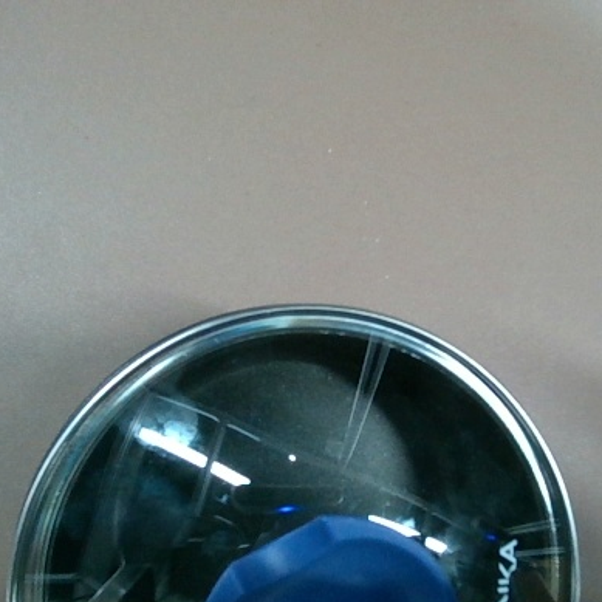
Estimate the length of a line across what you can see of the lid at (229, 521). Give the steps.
Actual size: about 16.7 cm
Endpoints: (21, 520), (572, 524)
Size in pixels = sqrt((572 - 21)^2 + (524 - 520)^2) = 551 px
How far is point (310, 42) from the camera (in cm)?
27.3
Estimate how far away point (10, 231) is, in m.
0.250
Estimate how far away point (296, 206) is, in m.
0.270
